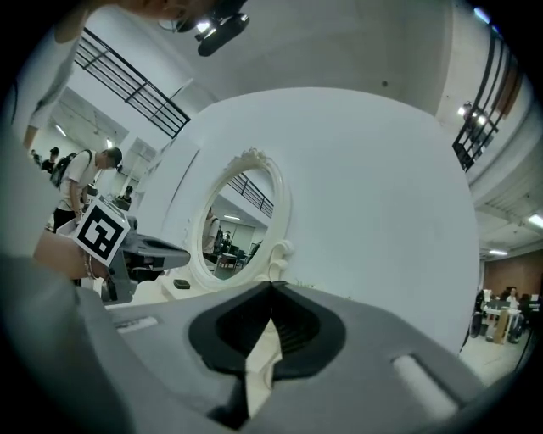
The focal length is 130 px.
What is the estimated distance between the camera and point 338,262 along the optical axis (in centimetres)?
35.6

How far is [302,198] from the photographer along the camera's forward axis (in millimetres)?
485

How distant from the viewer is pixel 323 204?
0.441 meters

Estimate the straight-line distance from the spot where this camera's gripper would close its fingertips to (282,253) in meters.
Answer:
0.313

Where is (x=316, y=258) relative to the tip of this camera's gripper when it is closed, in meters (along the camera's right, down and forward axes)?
(0.146, 0.081, 0.283)

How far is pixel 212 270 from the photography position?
1.763 ft

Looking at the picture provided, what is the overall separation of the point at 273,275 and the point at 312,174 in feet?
1.377

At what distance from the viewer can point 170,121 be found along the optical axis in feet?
7.730

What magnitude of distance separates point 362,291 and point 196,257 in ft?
2.304

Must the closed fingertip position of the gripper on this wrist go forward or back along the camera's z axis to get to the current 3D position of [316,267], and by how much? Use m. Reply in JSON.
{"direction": "forward", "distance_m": 0.271}

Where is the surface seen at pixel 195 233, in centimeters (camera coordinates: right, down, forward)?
(-42.3, 9.3, 63.6)

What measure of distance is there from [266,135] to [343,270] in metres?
0.842

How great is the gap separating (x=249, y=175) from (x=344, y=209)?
1.657 ft

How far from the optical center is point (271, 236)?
42.6cm

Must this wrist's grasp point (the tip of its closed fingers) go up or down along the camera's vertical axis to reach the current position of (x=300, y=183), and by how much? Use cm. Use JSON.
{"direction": "up", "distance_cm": 19.0}

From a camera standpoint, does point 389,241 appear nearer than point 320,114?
Yes

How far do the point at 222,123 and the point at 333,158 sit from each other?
1.388m

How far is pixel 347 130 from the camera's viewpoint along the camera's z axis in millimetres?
512

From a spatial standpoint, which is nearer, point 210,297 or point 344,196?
point 210,297

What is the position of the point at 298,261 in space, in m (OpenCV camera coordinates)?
(0.084, 0.150, 0.408)

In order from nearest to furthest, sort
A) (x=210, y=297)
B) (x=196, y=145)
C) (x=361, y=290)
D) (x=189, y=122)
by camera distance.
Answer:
1. (x=210, y=297)
2. (x=361, y=290)
3. (x=196, y=145)
4. (x=189, y=122)

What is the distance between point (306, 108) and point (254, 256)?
966 millimetres

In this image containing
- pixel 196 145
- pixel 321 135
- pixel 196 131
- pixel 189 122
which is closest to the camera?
pixel 321 135

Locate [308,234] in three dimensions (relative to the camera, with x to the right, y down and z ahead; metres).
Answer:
(0.122, 0.062, 0.428)

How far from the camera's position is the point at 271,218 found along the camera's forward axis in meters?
0.493

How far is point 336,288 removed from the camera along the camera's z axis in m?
0.331

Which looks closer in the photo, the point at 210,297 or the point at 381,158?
the point at 210,297
